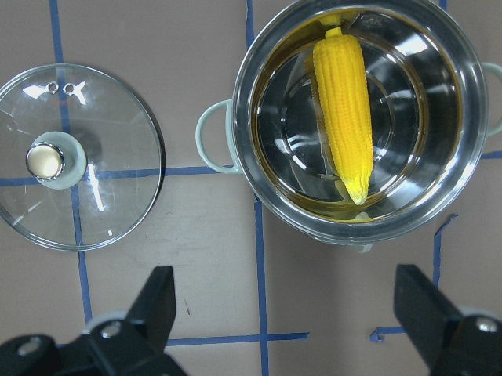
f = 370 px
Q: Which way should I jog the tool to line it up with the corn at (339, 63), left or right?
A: right
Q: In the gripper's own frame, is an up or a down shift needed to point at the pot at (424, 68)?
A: up
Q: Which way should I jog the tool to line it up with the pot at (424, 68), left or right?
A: right
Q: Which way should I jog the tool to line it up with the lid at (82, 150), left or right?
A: left
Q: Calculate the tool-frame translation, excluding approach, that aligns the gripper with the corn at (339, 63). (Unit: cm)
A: right 6.5 cm and up 11.7 cm
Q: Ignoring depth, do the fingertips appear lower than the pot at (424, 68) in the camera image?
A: yep
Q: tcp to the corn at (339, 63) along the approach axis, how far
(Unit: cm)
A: around 24.0 cm
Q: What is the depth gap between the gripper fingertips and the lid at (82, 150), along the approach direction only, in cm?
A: around 28.4 cm
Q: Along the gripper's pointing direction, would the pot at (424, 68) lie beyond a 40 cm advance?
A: nope
